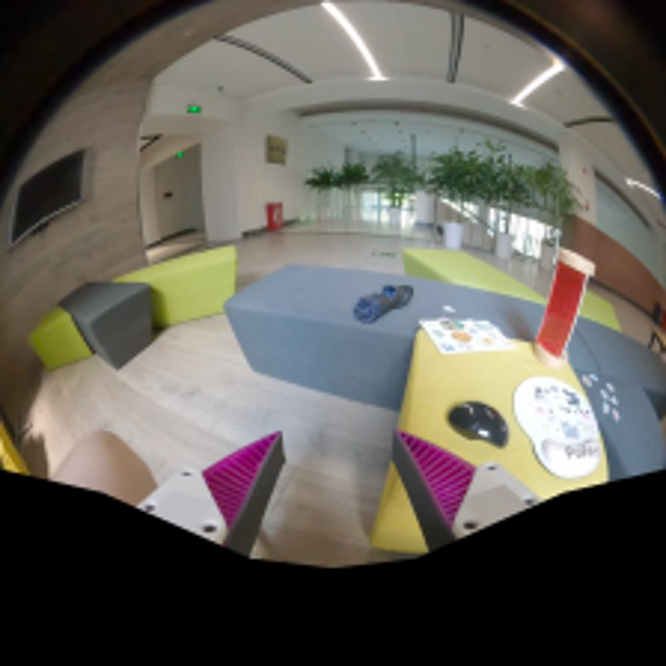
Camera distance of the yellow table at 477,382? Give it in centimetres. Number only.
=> 41
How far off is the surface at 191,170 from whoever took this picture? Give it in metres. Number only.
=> 5.07
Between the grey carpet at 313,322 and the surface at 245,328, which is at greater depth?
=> surface at 245,328
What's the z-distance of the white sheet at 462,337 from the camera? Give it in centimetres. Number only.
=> 54
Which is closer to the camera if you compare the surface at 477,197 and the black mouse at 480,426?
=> black mouse at 480,426
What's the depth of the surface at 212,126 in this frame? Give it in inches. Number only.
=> 139
